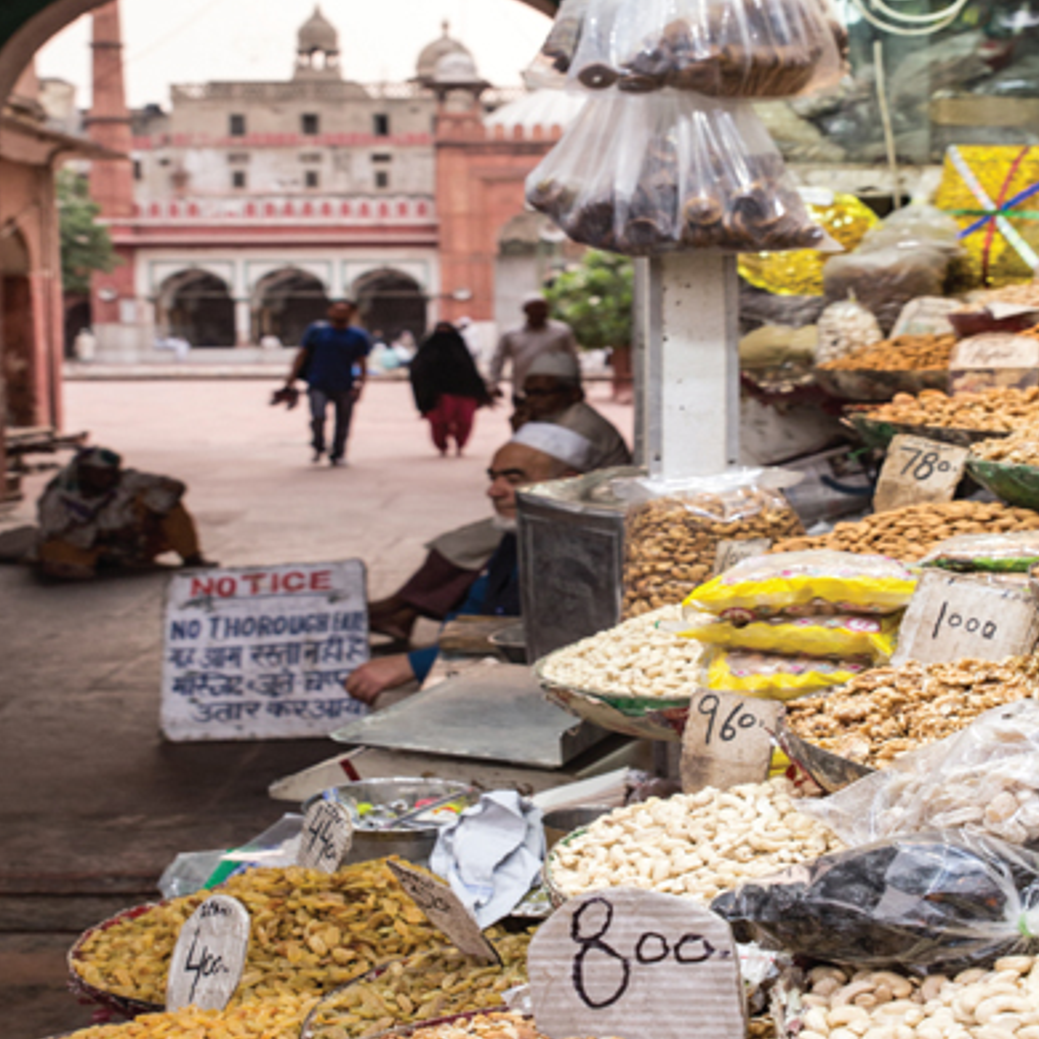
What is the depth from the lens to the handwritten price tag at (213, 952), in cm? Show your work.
Edge pixels: (224, 895), (196, 1007)
Actual span across the line of sight ≈ 13.3 cm
Span in pixels = √((224 − 196)² + (1007 − 895)²) = 115 px
Focal length ≈ 1500 px
Distance = focal length × actual span ÷ span in pixels = 1500 × 13.3 ÷ 115 = 173.5 cm
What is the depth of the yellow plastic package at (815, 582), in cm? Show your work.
Edge pixels: (691, 592), (916, 587)
Actual span across the line of sight ≈ 30.1 cm
Span in pixels = √((916 − 691)² + (592 − 587)²) = 225 px
Distance = focal length × actual span ÷ span in pixels = 1500 × 30.1 ÷ 225 = 200.7 cm
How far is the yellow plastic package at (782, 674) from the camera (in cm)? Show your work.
Edge pixels: (704, 669), (848, 681)
Actual span across the line of sight ≈ 19.2 cm
Span in pixels = √((848 − 704)² + (681 − 669)²) = 144 px
Distance = focal length × actual span ÷ span in pixels = 1500 × 19.2 ÷ 144 = 200.0 cm
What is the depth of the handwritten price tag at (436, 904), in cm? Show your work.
Edge pixels: (396, 858), (487, 964)
Actual span across the line of sight ≈ 15.1 cm
Span in pixels = √((487 − 396)² + (964 − 858)²) = 140 px
Distance = focal length × actual span ÷ span in pixels = 1500 × 15.1 ÷ 140 = 161.8 cm
